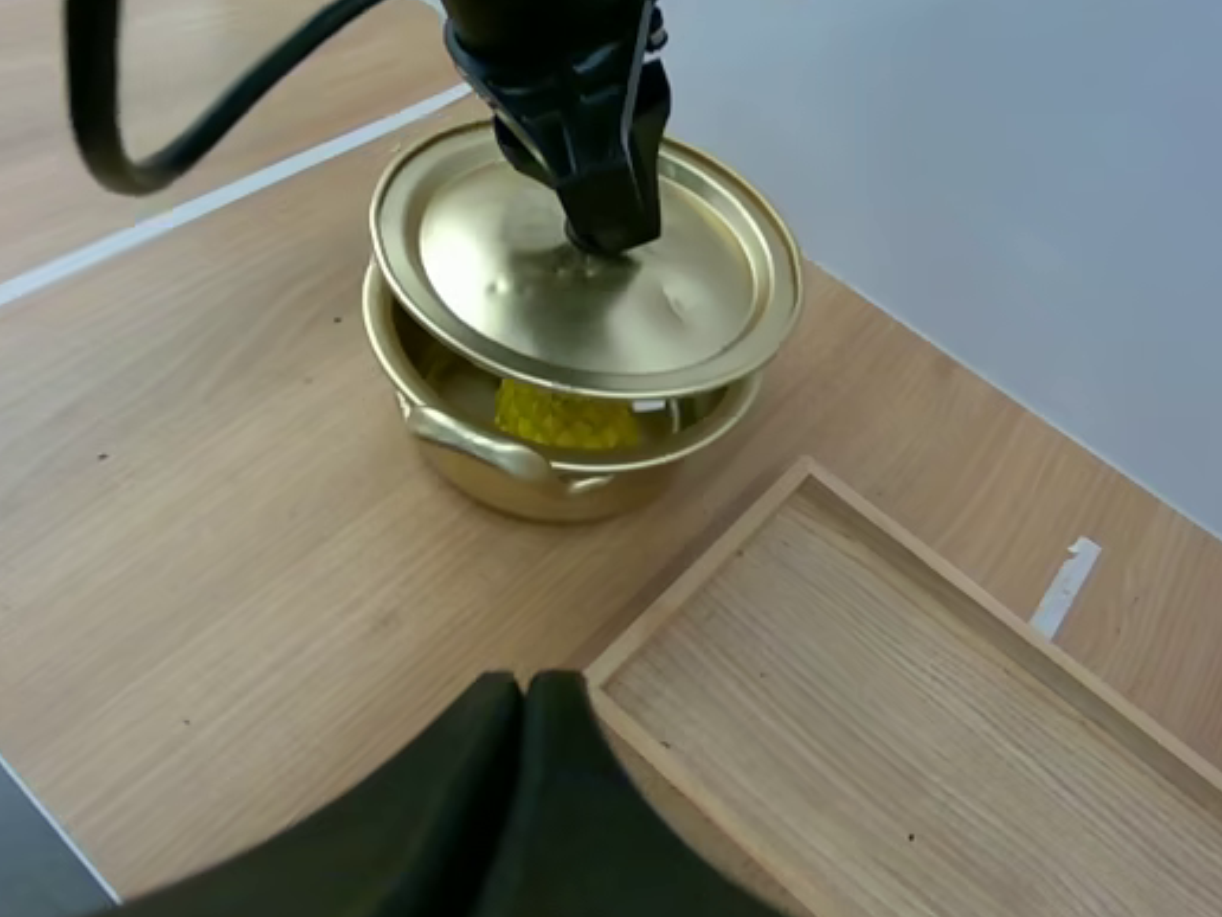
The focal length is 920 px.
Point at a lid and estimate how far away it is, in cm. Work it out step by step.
Position in the image: (683, 313)
Edges: (376, 245), (798, 283)
Apparent size = √((798 − 376)² + (283 − 245)²) = 424 px
True size ≈ 16.5 cm
Depth = focal length × true size ÷ apparent size = 920 × 16.5 ÷ 424 = 35.8 cm
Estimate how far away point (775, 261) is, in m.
0.377
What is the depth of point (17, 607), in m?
0.331
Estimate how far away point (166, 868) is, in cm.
29.1
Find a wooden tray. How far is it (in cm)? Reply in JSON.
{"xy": [851, 728], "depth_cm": 35.9}
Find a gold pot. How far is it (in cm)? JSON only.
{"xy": [605, 479], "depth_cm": 34.2}
